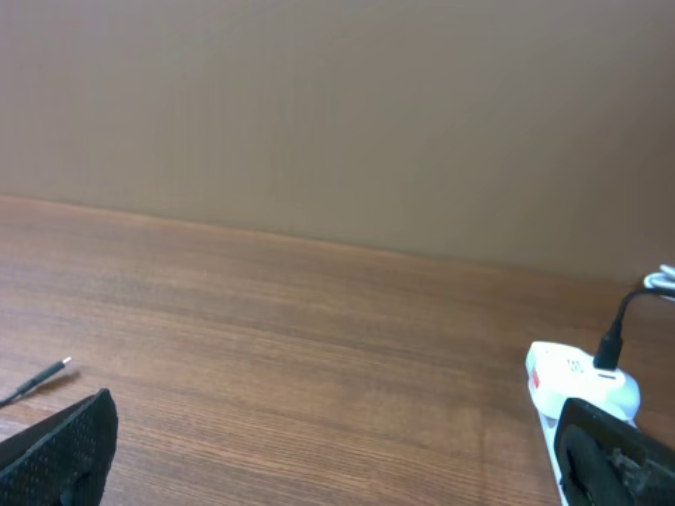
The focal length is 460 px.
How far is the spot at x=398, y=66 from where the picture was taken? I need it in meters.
0.54
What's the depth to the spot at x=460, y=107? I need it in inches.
21
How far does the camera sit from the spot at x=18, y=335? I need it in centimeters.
40
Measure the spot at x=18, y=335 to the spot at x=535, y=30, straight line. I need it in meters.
0.60
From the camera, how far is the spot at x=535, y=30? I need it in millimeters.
498
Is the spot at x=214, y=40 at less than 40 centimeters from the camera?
No
